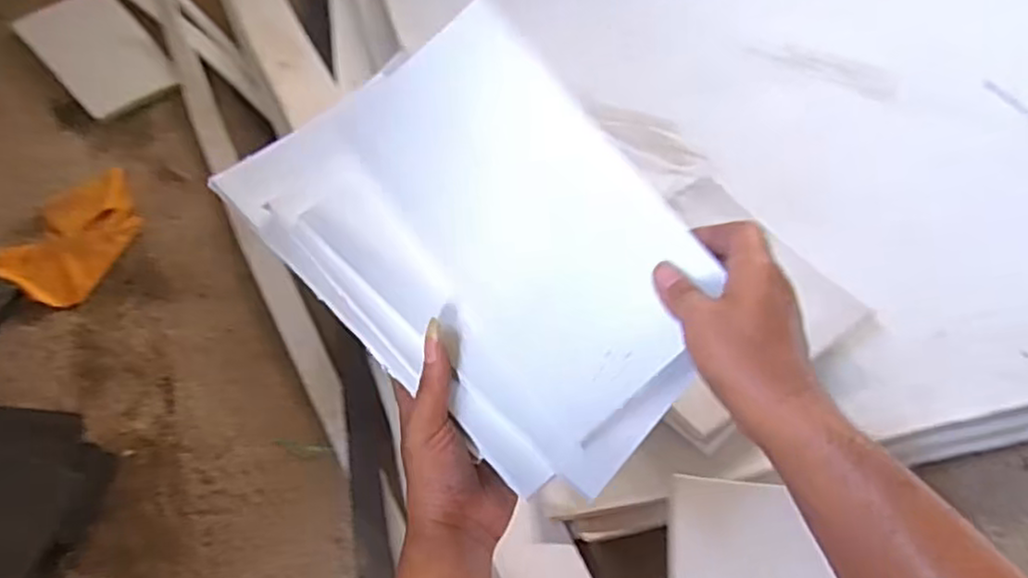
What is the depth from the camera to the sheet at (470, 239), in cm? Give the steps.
Edge pixels: (349, 95), (663, 419)
Physical size parallel to the image plane ~ 29.8 cm
Size in the image = sqrt((663 - 349)**2 + (419 - 95)**2) = 451 px
Focal length ~ 710 px
Depth = focal length * physical size / size in the image = 710 * 29.8 / 451 = 46.9 cm
